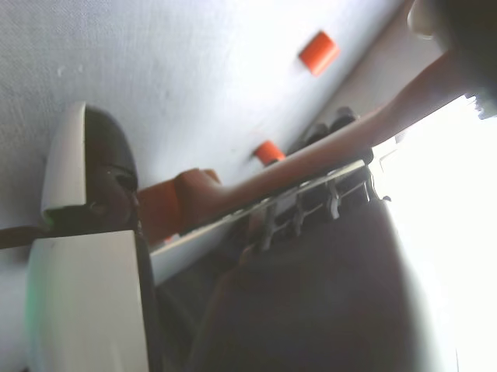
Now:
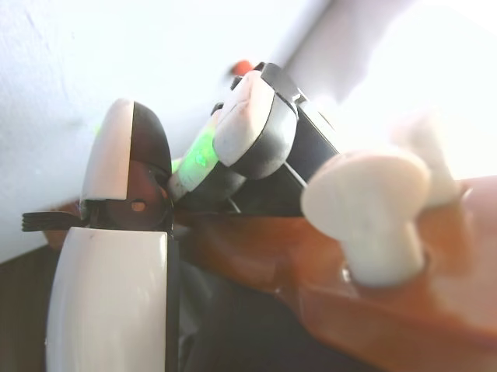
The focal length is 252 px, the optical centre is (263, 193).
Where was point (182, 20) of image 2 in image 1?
[212, 124]
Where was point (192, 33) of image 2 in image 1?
[220, 132]
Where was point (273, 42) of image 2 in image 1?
[291, 120]
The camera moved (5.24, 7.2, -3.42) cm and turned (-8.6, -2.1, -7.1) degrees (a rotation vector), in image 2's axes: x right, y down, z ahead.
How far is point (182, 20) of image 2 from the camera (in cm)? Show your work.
Same point in image 1: (212, 124)
Lens distortion: small
Without the rotation = (212, 124) rotated by (8.6, 2.1, 7.1) degrees = (231, 76)
Disparity in y = 76 - 20 = 56 px
Pixels from centre = 76 - 193 = -117 px
Depth = (focal length * move down - pixels from centre * move ahead) / disparity = (252 * 7.2 - (-117) * (-3.42)) / 56 = (1814.4 - 400.14) / 56 = 1414.26 / 56 = 25.3 cm
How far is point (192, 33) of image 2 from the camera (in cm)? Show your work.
Same point in image 1: (220, 132)
Lens distortion: small
Without the rotation = (220, 132) rotated by (8.6, 2.1, 7.1) degrees = (238, 86)
Disparity in y = 86 - 33 = 53 px
Pixels from centre = 86 - 193 = -107 px
Depth = (focal length * move down - pixels from centre * move ahead) / disparity = (252 * 7.2 - (-107) * (-3.42)) / 53 = (1814.4 - 365.94) / 53 = 1448.46 / 53 = 27.3 cm
